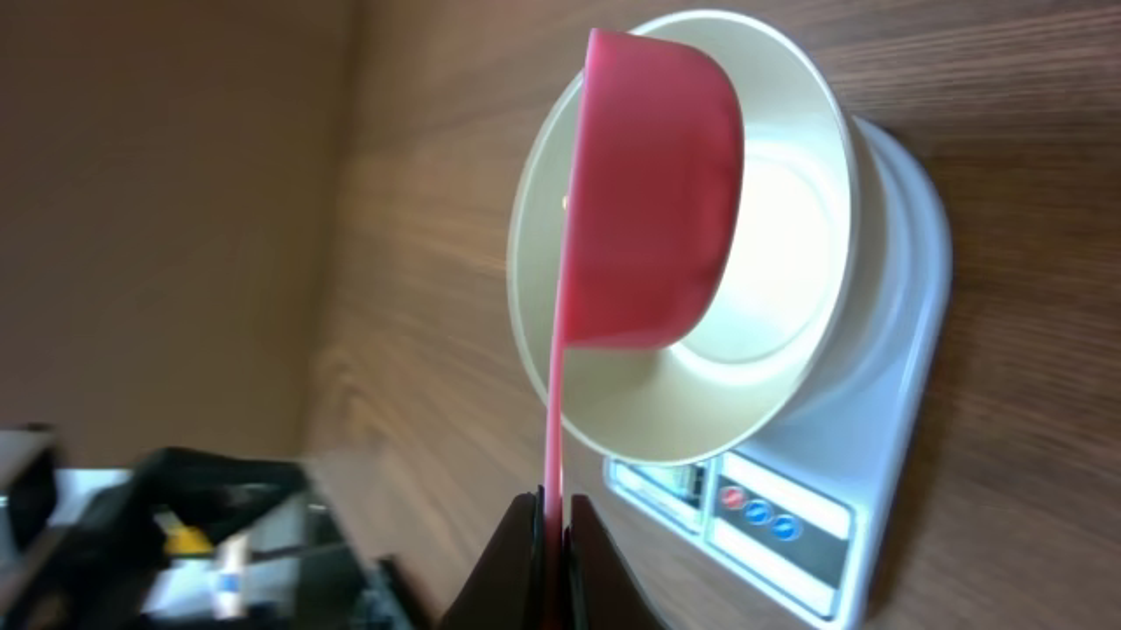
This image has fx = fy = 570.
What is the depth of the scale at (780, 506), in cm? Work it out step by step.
Real span ≈ 17.8 cm
Edge pixels: (719, 561), (950, 242)
Span in pixels = √((950 - 719)² + (561 - 242)²) = 394 px
Distance = focal length · real span / span in pixels = 570 · 17.8 / 394 = 25.8 cm
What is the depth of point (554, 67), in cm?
43.9
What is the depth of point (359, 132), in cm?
80.7
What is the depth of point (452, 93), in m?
0.577
